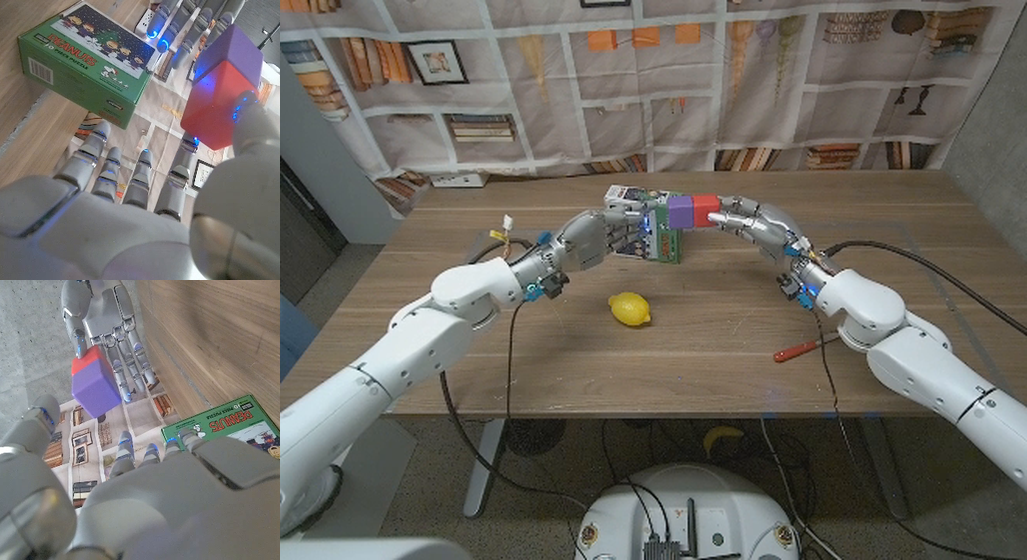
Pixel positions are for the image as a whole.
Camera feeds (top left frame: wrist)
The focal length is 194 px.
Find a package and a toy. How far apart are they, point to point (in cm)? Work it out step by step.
Package: pixel (87, 59), depth ≈ 25.5 cm
Toy: pixel (223, 75), depth ≈ 13.2 cm
Difference in the image plane ≈ 15.4 cm
Depth difference = 25.5 - 13.2 = 12.3 cm
Total distance = sqrt(difference in the image plane^2 + depth difference^2) = sqrt(15.4^2 + 12.3^2) = 19.7 cm
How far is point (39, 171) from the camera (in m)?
0.454
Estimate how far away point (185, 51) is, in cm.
23.3
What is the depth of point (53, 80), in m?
0.256
